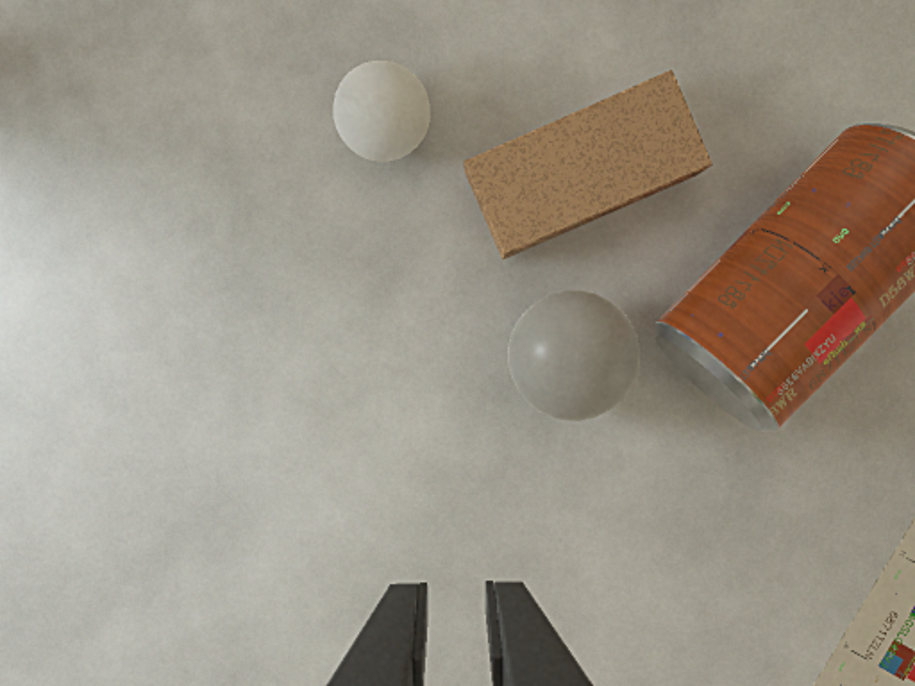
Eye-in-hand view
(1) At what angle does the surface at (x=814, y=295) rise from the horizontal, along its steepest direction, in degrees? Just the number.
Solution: 6
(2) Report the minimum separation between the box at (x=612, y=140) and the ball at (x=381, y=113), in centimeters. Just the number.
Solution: 2.1
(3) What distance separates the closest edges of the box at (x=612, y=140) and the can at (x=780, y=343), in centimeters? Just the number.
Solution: 3.0
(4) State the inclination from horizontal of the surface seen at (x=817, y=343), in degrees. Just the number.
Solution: 20
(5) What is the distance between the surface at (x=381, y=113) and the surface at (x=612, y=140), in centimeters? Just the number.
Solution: 10.0
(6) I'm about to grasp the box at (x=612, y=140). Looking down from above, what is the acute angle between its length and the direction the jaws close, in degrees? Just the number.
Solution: 22
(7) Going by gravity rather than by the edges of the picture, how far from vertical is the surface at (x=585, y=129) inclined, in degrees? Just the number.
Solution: 90
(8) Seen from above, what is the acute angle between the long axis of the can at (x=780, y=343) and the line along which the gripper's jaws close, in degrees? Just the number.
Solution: 45
